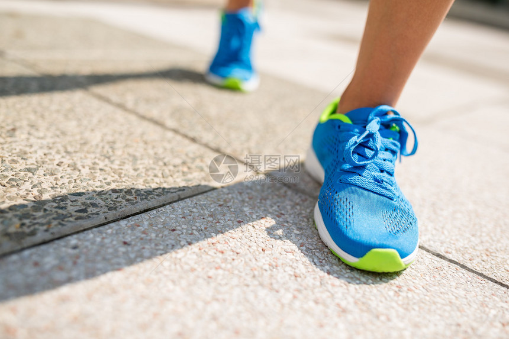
How far away does the blue running shoe at column 363, row 187 sit from the point where this was shot?
a. 1.199 meters b. 2.315 meters c. 0.322 meters d. 0.621 meters

d. 0.621 meters

how wide the blue running shoe at column 363, row 187 is?
a. 0.080 meters b. 0.152 meters c. 0.042 meters

a. 0.080 meters

